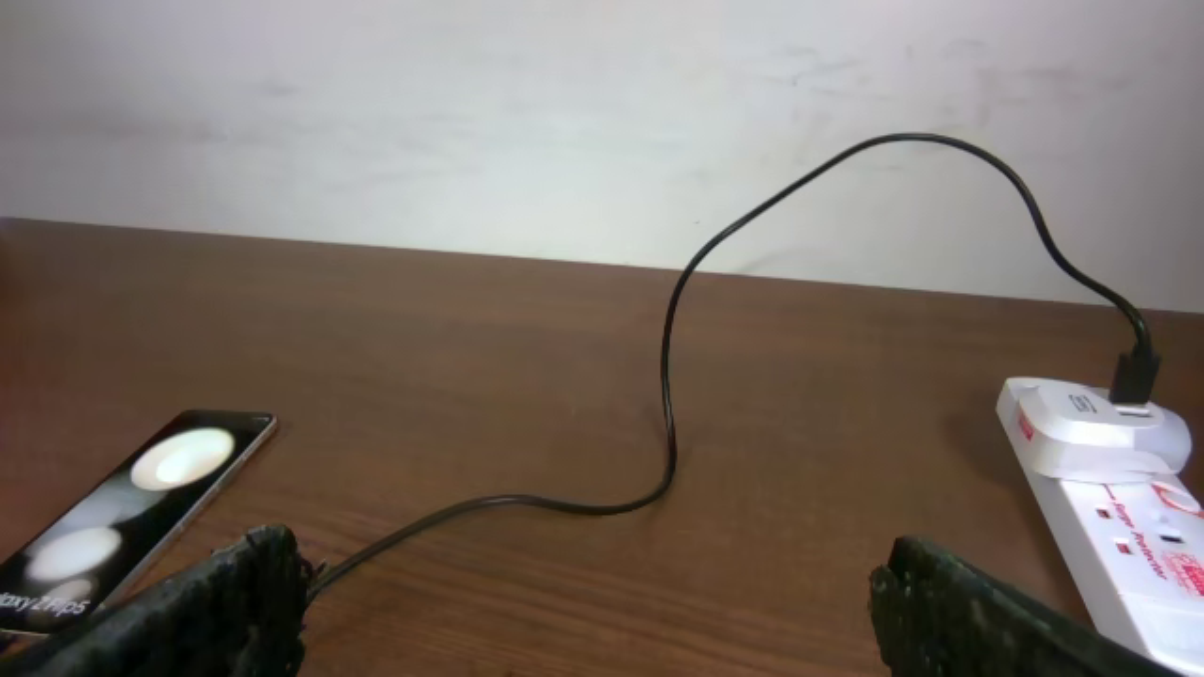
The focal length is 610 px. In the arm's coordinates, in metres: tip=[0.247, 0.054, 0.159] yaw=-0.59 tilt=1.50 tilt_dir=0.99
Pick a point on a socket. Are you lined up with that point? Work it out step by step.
Socket: pixel (1110, 493)
Spot straight below the gripper: below the image
Gap right in the image ≈ 0.250 m
Gap up in the image ≈ 0.162 m
Image right, in the arm's axes = (cos(yaw), sin(yaw)) = (cos(-0.59), sin(-0.59)) = (0.831, -0.556)
Image up, in the arm's axes = (-sin(yaw), cos(yaw)) = (0.556, 0.831)
Move = gap right · image right + gap up · image up = 0.250 · (0.831, -0.556) + 0.162 · (0.556, 0.831) = (0.298, -0.004) m
Target = tip + move = (0.247, 0.054) + (0.298, -0.004) = (0.545, 0.050) m
Distance to move = √(0.298² + (-0.004)²) = 0.298 m
Lined up (within 0.02 m)? 0.298 ≥ 0.02, so no
